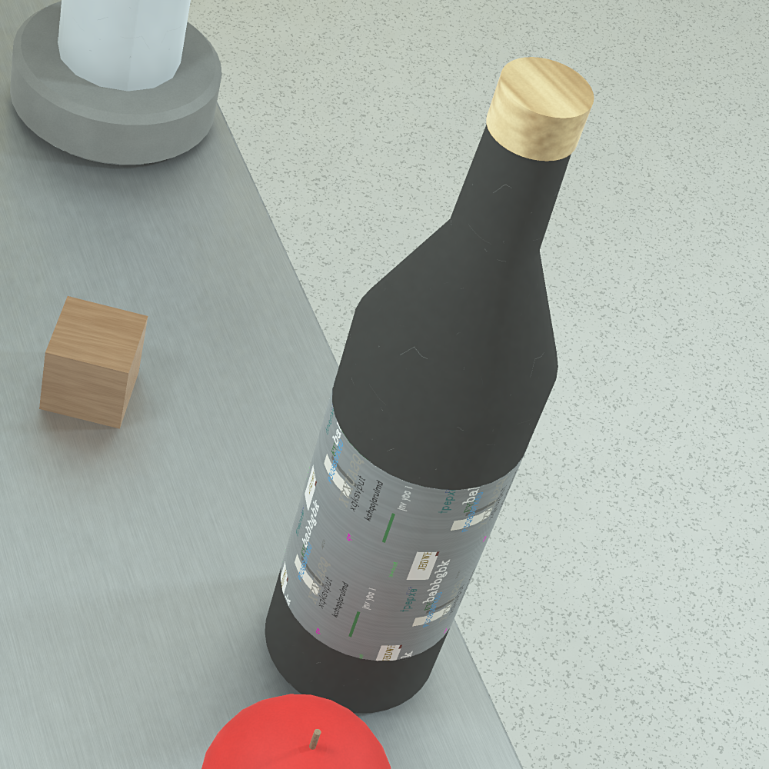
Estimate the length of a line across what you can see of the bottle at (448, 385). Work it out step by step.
Actual size ≈ 7.3 cm
Edge pixels: (346, 342), (536, 423)
Size in the image = √((536 − 346)² + (423 − 342)²) = 207 px
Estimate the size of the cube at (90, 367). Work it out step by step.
Actual size ≈ 5.4 cm
Edge pixels: (78, 417), (106, 305)
Size in the image = √((106 − 78)² + (417 − 305)²) = 115 px
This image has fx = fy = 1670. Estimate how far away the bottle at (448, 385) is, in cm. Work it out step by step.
Distance = focal length × actual size / size in the image = 1670 × 7.3 / 207 = 58.9 cm
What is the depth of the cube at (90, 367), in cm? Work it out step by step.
Distance = focal length × actual size / size in the image = 1670 × 5.4 / 115 = 78.4 cm
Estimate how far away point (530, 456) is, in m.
1.739
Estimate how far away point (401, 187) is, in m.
1.992
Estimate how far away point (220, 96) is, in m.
2.035
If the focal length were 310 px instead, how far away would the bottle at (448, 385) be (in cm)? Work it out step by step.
Distance = focal length × actual size / size in the image = 310 × 7.3 / 207 = 10.9 cm
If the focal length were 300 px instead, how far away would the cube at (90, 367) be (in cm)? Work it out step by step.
Distance = focal length × actual size / size in the image = 300 × 5.4 / 115 = 14.1 cm
